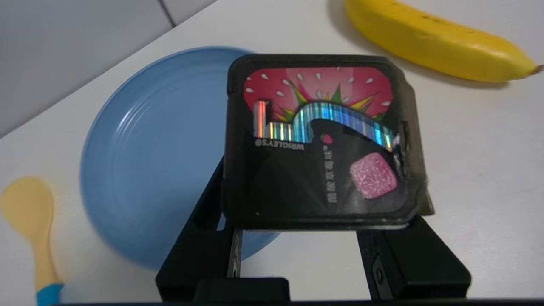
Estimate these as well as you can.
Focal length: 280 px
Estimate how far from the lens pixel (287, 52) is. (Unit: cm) Depth: 28.7 cm.
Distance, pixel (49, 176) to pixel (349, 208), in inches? About 11.9 in apart.
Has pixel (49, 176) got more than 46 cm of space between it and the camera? no
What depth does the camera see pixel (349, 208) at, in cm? I'd say 7.6 cm.
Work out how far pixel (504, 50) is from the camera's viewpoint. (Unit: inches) 8.8 in or so.
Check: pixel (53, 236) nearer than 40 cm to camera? yes
